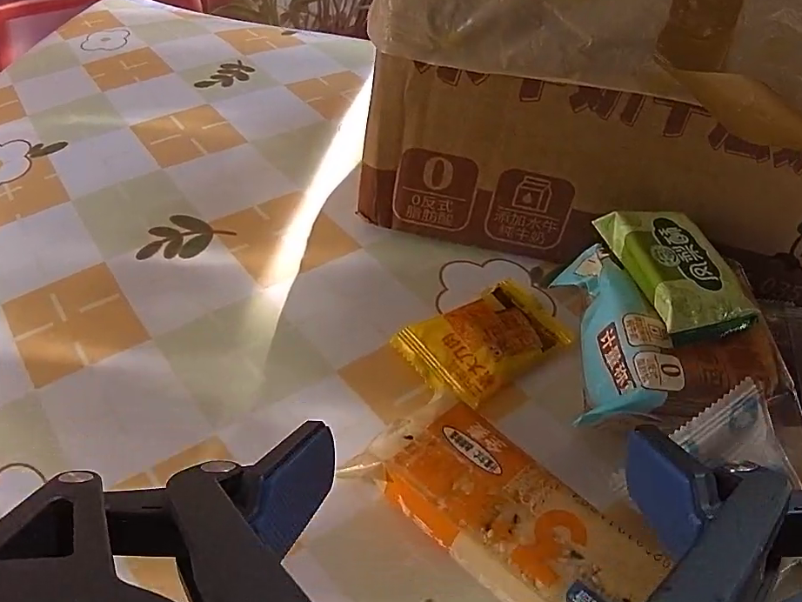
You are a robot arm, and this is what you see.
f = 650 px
With image x growing to the right, if the target is the green packet located at column 699, row 299 and the gripper is at the yellow packet located at column 468, row 351, is the error (target x minus gripper x) negative or positive?
positive
Suppose the robot picks up the yellow packet located at column 468, row 351, then the green packet located at column 699, row 299. Which way does its hand move between the picks, left or right?
right
